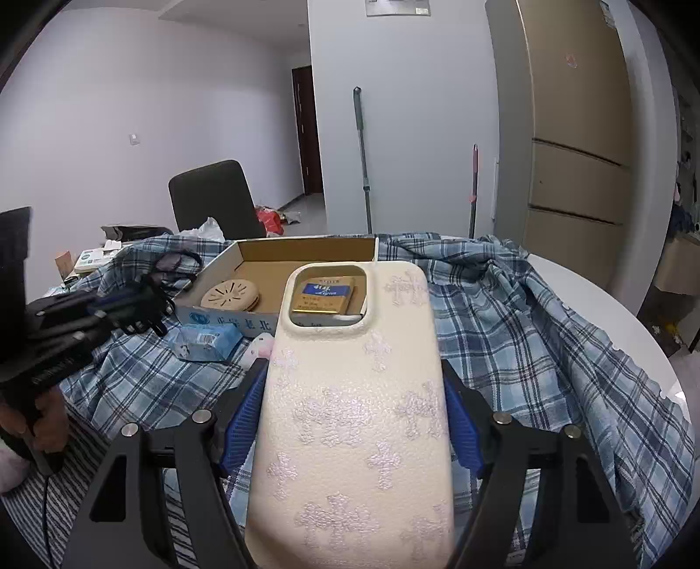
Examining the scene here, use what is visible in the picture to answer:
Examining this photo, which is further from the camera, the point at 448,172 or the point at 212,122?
the point at 212,122

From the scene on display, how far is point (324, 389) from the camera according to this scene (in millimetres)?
96

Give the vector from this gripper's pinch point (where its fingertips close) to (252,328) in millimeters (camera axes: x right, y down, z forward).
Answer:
(-102, 1, 139)

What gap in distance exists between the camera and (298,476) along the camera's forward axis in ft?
0.235

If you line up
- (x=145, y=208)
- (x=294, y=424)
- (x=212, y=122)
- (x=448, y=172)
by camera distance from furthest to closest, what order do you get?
(x=212, y=122), (x=145, y=208), (x=448, y=172), (x=294, y=424)

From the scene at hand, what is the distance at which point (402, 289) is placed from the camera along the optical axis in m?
0.125

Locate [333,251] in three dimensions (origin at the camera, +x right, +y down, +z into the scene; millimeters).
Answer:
(-23, -62, 406)

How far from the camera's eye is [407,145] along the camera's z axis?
119.5 centimetres

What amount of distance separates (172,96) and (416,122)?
75.04 inches

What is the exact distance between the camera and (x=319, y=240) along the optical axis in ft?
1.317

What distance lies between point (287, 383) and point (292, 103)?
4405 millimetres

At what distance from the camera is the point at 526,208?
80.4 centimetres

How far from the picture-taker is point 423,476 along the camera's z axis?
0.069m

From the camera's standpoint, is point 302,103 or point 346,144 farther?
point 302,103

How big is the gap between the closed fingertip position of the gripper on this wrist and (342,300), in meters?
0.167

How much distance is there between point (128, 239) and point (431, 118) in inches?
53.02

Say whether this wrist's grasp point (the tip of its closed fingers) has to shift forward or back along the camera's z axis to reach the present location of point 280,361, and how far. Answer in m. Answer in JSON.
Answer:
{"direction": "back", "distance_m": 0.024}

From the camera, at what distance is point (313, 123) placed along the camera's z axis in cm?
348.7

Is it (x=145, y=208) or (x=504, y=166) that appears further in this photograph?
(x=145, y=208)

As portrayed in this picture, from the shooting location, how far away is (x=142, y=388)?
0.214 m

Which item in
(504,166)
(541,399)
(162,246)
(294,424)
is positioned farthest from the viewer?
(504,166)

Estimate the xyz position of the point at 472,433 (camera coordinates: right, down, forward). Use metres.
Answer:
(0.038, 0.044, 0.069)

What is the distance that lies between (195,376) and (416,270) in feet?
0.767

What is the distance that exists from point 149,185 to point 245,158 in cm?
133.6

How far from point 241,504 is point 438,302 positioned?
0.954 feet

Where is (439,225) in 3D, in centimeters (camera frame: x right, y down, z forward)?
(49.7, -36.5, 137.6)

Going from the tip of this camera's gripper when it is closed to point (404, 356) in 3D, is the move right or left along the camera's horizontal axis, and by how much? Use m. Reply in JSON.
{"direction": "right", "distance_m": 0.021}
